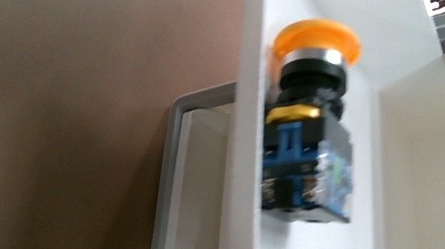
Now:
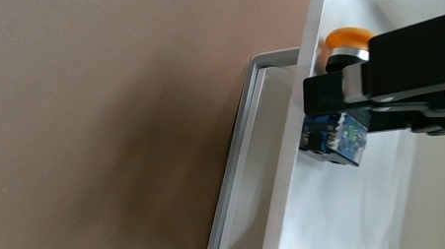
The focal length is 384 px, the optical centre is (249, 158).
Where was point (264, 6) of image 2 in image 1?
[180, 45]
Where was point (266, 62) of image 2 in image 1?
[192, 104]
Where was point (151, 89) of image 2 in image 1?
[36, 145]
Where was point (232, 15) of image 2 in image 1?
[143, 53]
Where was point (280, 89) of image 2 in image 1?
[210, 137]
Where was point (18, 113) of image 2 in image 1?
out of view
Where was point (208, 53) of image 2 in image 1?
[116, 98]
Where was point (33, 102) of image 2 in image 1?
out of view
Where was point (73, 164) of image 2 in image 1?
out of view
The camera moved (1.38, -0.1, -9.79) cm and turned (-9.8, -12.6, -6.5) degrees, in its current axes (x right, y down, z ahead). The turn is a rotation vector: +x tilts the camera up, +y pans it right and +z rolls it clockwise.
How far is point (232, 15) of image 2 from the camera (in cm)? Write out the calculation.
Match in image 1: (143, 53)
Lens distortion: small
Without the rotation = (143, 53) rotated by (9.8, 12.6, 6.5) degrees = (243, -24)
Disparity in y = -24 - 15 = -39 px
Pixels from centre = -24 - 158 = -182 px
Depth = (focal length · move down - pixels from centre · move ahead) / disparity = (384 · (-0.1) - (-182) · (-9.79)) / (-39) = (-38.4 - 1781.78) / (-39) = -1820.18 / (-39) = 46.7 cm
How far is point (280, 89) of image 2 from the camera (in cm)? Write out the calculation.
Match in image 1: (210, 137)
Lens distortion: small
Without the rotation = (210, 137) rotated by (9.8, 12.6, 6.5) degrees = (301, 70)
Disparity in x = 301 - 280 = 21 px
Pixels from centre = 301 - 249 = 52 px
Depth = (focal length · move right - pixels from centre · move ahead) / disparity = (384 · 1.38 - 52 · (-9.79)) / 21 = (529.92 - (-509.08)) / 21 = 1039 / 21 = 49.5 cm
